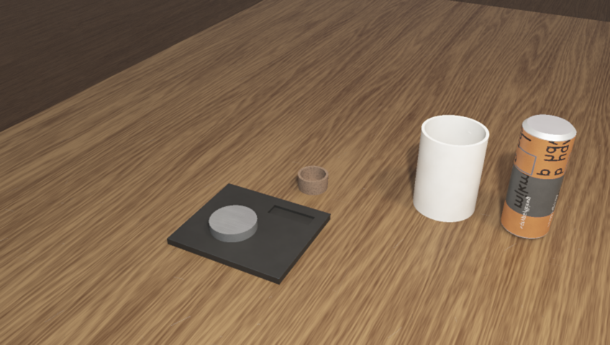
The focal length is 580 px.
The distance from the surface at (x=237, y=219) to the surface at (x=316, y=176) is 14cm.
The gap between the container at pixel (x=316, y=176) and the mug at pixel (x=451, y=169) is 11cm.
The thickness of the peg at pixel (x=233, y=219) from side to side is 5cm.
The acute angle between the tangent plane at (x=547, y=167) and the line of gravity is 0 degrees.
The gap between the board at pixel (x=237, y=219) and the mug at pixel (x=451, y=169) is 11cm.
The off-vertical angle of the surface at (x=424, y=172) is 0 degrees.
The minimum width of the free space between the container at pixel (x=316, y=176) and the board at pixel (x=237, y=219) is 3cm.
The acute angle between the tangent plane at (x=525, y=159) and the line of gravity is 0 degrees.
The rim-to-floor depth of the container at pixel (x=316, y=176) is 2cm.
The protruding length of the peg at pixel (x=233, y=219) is 1cm.
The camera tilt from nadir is 57 degrees.
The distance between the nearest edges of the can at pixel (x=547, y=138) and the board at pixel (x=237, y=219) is 20cm.
